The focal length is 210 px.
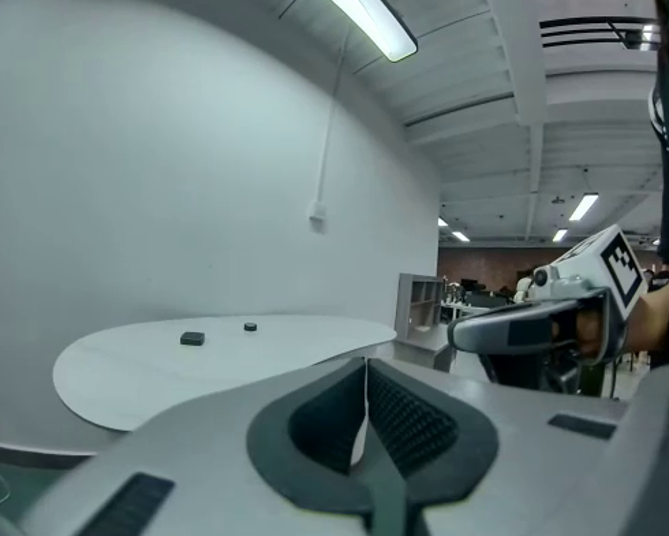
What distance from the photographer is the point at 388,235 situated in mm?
1694

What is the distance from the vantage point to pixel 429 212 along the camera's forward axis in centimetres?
223.5

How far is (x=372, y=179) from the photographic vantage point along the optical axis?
4.946ft

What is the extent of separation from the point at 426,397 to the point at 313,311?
3.920 ft

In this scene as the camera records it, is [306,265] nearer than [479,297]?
Yes

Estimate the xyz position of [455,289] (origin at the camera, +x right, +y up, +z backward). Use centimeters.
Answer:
(266.3, -50.0, -405.2)

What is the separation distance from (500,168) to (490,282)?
9.817ft

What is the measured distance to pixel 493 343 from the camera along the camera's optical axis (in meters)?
0.12

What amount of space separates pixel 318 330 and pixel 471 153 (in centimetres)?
267.5

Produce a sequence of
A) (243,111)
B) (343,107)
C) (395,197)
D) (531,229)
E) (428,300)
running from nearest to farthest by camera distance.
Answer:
(243,111)
(343,107)
(395,197)
(428,300)
(531,229)

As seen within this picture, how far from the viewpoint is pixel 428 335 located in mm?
1888

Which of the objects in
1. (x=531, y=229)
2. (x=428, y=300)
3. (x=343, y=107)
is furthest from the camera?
(x=531, y=229)

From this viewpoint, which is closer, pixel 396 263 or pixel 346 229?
pixel 346 229

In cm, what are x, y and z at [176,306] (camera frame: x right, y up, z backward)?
(-66.1, -16.5, -76.7)

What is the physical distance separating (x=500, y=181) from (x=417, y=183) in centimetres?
163.7

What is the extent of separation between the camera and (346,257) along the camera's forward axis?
54.37 inches

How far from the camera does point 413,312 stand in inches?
76.05

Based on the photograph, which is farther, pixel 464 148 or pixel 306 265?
pixel 464 148

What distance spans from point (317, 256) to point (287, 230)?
0.796ft

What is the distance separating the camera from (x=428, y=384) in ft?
0.23

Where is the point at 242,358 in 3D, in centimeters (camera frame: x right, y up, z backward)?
(-26.1, -25.3, -53.9)

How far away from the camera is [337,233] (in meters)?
1.32

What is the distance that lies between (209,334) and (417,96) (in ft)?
7.31
